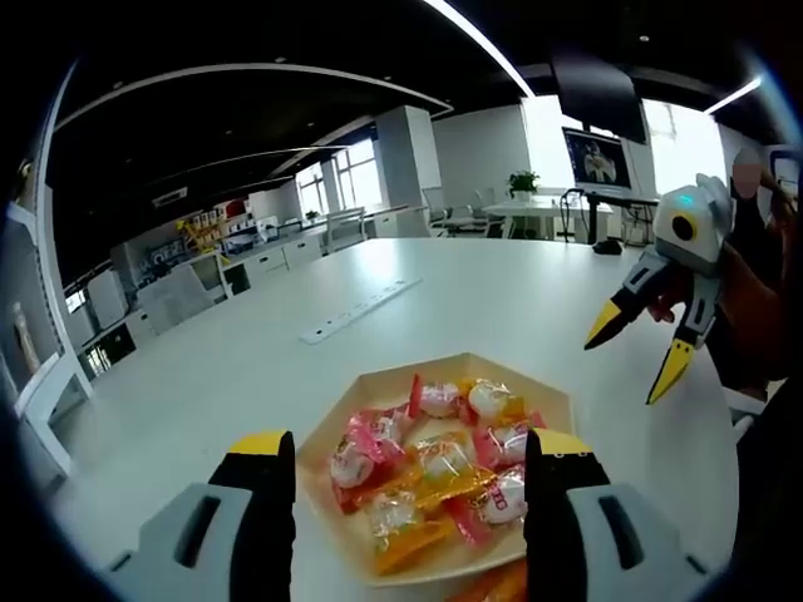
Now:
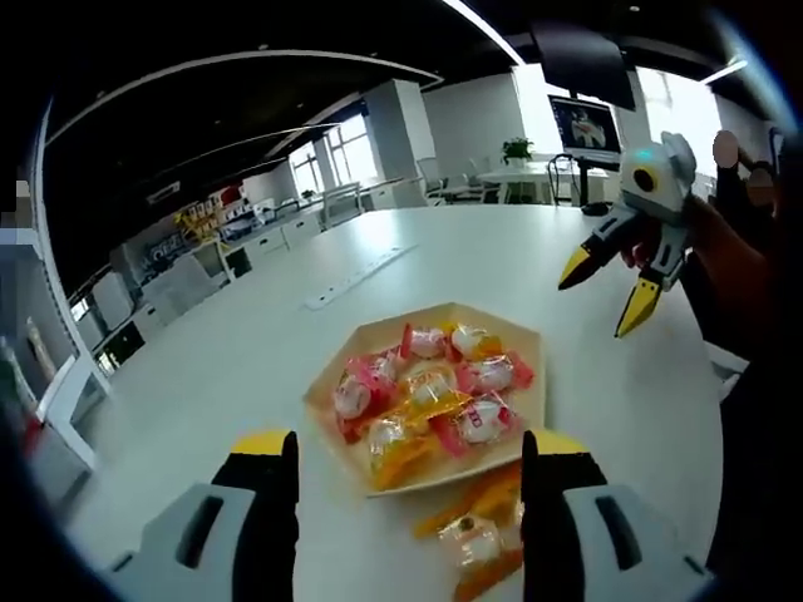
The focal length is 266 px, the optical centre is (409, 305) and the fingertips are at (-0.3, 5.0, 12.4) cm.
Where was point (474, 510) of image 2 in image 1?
[493, 597]
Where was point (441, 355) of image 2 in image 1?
[454, 415]
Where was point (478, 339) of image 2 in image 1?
[502, 403]
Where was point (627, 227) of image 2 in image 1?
[658, 278]
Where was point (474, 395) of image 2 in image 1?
[498, 471]
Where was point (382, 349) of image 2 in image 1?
[387, 405]
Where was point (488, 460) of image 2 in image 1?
[510, 548]
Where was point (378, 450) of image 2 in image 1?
[382, 533]
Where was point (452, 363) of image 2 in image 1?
[468, 425]
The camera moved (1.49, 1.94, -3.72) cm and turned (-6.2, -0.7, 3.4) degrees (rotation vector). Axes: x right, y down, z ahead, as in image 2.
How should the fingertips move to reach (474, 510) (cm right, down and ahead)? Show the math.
In image 1: (493, 597)
Lens distortion: too large to triangulate
Estimated depth ≈ 11.9 cm
Right of the camera ≈ 3.9 cm
Down from the camera ≈ 12.1 cm
From the fingertips = (right, down, depth) - fingertips = (3.9, 12.1, 11.9) - (-0.3, 5.0, 12.4) = (4.2, 7.1, -0.5) cm
Between the fingers? no
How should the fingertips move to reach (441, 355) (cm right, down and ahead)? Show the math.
In image 1: (454, 415)
Lens distortion: too large to triangulate
Estimated depth ≈ 25.6 cm
Right of the camera = (x - centre x) × depth / focal length = (441 - 409) × 25.6 / 266 = 3.1 cm
Down from the camera = (y - centre y) × depth / focal length = (355 - 305) × 25.6 / 266 = 4.8 cm
From the fingertips = (right, down, depth) - fingertips = (3.1, 4.8, 25.6) - (-0.3, 5.0, 12.4) = (3.4, -0.2, 13.2) cm
Between the fingers? no
